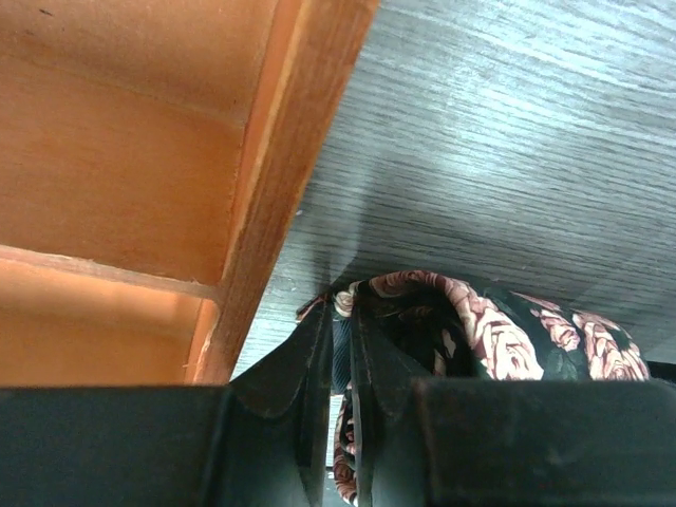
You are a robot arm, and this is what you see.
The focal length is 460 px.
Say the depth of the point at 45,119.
7.6 cm
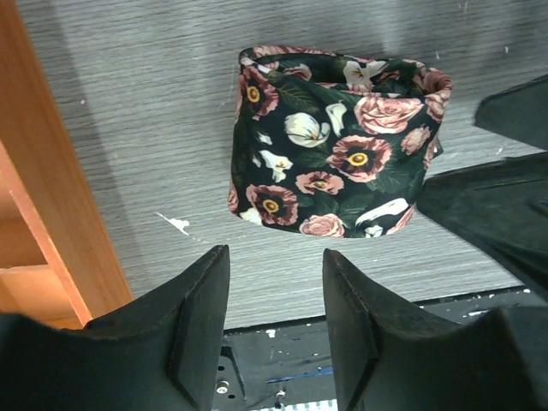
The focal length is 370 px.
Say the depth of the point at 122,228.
22.2 cm
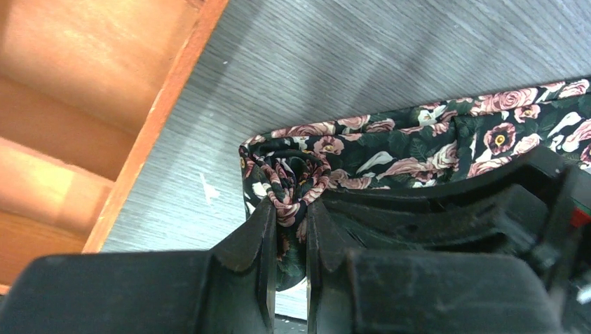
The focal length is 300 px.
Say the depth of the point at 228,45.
15.5 cm
